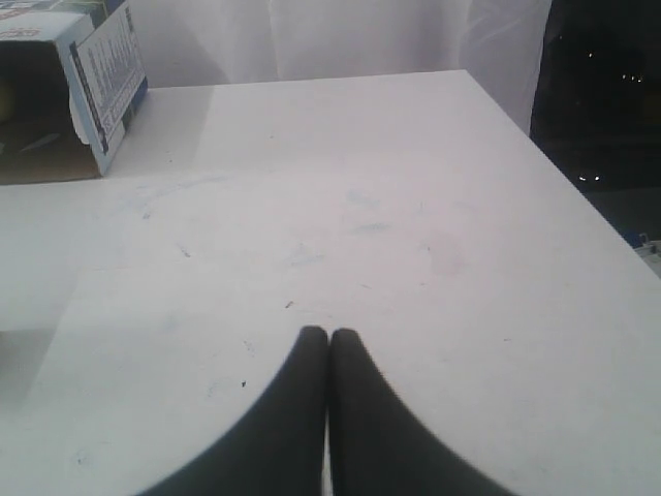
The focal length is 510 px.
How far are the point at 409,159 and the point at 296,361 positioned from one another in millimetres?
354

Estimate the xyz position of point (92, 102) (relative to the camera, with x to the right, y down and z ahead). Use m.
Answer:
(-0.193, -0.102, 0.417)

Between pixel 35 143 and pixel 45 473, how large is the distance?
28.5 cm

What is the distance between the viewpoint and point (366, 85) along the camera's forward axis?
1.914 feet

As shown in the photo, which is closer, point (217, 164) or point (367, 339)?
point (367, 339)

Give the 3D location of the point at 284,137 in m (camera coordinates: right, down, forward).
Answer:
(-0.042, -0.085, 0.480)

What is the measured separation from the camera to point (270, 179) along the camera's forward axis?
0.418m

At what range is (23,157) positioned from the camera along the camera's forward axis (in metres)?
0.418

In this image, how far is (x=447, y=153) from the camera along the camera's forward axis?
0.440 meters

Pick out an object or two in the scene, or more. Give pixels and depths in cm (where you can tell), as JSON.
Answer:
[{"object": "box", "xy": [98, 62], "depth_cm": 43.8}, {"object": "ball", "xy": [5, 102]}]

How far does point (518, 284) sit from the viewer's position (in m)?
0.300

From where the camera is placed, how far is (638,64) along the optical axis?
0.760 m

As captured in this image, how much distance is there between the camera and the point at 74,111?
39.7 cm

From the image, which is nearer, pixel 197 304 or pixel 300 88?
pixel 197 304

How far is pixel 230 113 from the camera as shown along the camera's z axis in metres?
0.535

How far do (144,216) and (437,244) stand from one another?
215 millimetres

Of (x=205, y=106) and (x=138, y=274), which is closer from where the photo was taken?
(x=138, y=274)

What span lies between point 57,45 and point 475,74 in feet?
1.558
